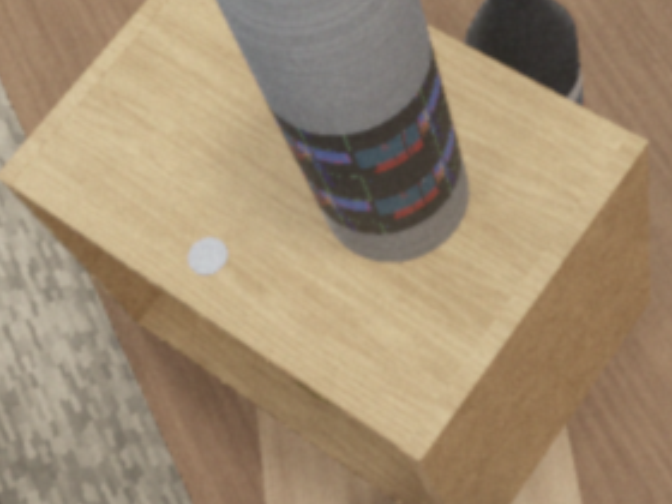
How far is it from the spot at (387, 193) over to the bottle at pixel (339, 46) in centimetres? -> It comes to 14.0cm.
How far is the spot at (212, 70) away from the spot at (534, 394) in centimetres? -> roughly 29.1cm
Give the 3D distance separating the spot at (195, 361) and the spot at (490, 481). Report lengths in centimetres. -> About 27.5cm.
Is the bottle at pixel (339, 46) nearer the camera than the spot at (176, 42) is? -> yes
Estimate the camera's range to the spot at (195, 361). Report lengths in centimetres. -> I'd say 107.4cm.
what is the distance from camera to the spot at (212, 70) minus the distance to the spot at (445, 402)
Report lengths in centimetres. -> Roughly 12.3cm farther from the camera.
distance from camera to the spot at (490, 481) in centimetres? -> It's about 90.7cm away.
